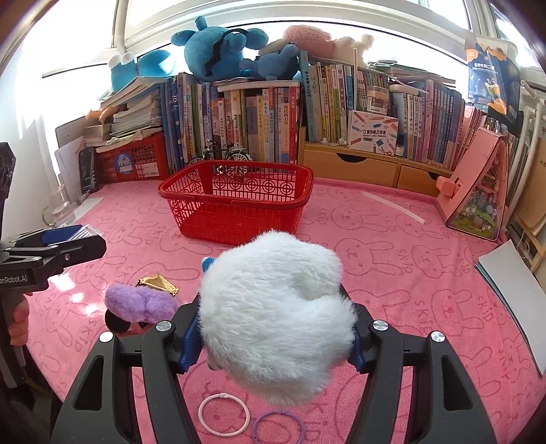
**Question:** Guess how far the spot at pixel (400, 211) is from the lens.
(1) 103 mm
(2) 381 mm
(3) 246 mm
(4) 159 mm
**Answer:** 2

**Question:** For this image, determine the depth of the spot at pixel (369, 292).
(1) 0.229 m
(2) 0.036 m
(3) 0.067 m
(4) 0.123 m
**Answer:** 1

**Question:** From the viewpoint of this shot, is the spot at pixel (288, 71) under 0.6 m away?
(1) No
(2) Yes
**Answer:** 2

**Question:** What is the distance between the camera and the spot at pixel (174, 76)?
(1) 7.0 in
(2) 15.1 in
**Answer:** 2

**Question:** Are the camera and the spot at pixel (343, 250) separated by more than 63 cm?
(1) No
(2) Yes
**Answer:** 1

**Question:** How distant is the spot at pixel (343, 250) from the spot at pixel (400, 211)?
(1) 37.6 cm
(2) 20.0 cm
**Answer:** 2

